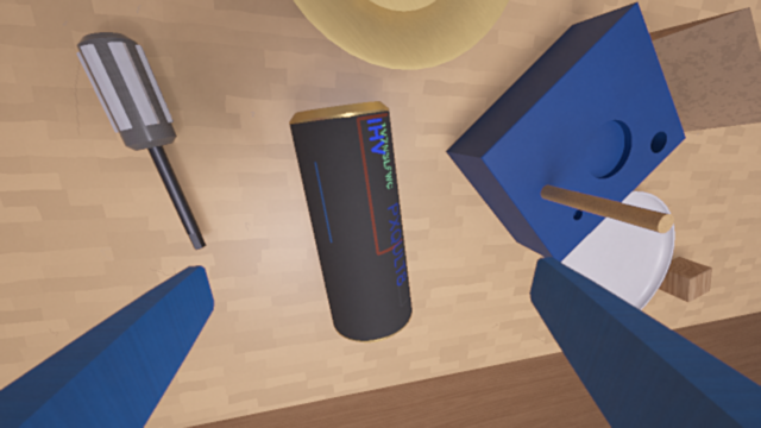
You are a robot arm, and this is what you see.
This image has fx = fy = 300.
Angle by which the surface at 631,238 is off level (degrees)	0
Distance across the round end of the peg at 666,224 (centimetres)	0.9
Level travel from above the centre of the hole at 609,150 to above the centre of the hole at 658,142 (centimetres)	4.2
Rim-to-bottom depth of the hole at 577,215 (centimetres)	0.5
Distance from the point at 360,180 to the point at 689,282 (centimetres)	34.3
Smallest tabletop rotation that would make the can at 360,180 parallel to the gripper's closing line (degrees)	83
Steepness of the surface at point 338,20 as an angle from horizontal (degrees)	14
